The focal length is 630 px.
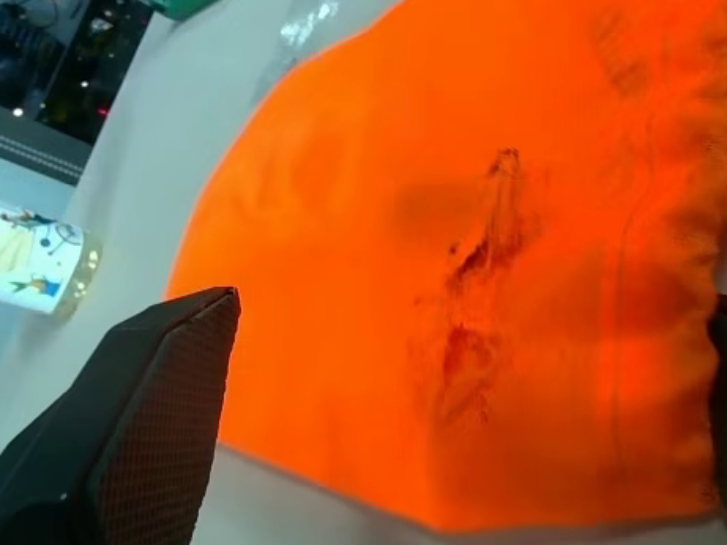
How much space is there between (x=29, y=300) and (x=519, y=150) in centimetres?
39.1

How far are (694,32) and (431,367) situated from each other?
0.234 feet

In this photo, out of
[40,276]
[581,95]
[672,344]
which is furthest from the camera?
[40,276]

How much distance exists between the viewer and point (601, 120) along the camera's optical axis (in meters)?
0.102

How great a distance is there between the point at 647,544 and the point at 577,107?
0.071 metres

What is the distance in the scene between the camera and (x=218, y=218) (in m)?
0.221

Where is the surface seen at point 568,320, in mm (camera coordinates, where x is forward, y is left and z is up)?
(89, -30, -7)

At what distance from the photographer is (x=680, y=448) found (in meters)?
0.081

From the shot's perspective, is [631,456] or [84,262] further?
[84,262]

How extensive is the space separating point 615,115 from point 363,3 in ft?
0.569

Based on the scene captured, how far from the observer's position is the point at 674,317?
8.1cm

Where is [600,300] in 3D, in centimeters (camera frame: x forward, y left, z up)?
(8.6, -3.3, -0.4)

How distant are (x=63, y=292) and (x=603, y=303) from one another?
40.7 cm

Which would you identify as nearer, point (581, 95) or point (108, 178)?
point (581, 95)

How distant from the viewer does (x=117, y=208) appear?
1.428 ft

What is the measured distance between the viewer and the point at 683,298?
82 mm

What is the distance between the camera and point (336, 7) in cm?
26.6

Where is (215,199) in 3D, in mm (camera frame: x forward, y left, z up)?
(228, 54, 27)

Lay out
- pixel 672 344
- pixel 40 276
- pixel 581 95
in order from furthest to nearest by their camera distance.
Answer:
pixel 40 276 → pixel 581 95 → pixel 672 344

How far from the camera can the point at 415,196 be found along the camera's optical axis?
5.06 inches

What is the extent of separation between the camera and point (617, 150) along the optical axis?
0.319 ft

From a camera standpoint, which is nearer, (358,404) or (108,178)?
(358,404)

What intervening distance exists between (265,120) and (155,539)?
17.1 cm
